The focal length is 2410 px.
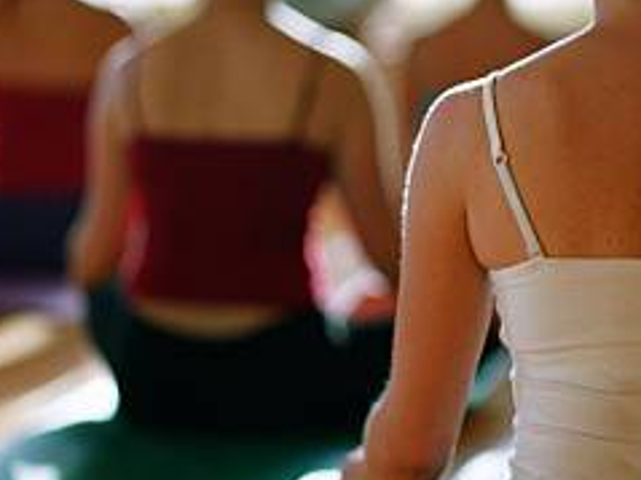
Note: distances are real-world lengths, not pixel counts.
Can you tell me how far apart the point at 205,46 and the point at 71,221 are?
187 centimetres

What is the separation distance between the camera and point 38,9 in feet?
16.9

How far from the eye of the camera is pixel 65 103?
5176 mm

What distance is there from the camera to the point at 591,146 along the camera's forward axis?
74.8 inches

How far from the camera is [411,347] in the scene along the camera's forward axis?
79.5 inches

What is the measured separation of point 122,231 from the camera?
3.71 metres

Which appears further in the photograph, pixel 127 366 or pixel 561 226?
pixel 127 366

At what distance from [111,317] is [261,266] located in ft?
1.00

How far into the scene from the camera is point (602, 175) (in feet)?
6.22

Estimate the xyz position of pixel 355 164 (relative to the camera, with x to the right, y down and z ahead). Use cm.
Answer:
(5, -11, 356)

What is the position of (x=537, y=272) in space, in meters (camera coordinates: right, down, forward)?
(0.17, 0.03, 1.92)

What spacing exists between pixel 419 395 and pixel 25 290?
10.9ft

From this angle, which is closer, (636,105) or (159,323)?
(636,105)

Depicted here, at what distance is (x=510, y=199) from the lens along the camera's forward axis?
1912mm

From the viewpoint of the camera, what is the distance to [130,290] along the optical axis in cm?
370

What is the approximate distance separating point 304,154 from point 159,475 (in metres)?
0.52

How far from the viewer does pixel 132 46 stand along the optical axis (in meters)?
3.67

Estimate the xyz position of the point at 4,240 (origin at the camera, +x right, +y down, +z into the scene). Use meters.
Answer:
(-0.70, 0.00, 5.40)

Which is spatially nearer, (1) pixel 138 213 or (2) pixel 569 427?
(2) pixel 569 427

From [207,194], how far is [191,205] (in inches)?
1.1

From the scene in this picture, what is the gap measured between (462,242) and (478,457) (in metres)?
1.65
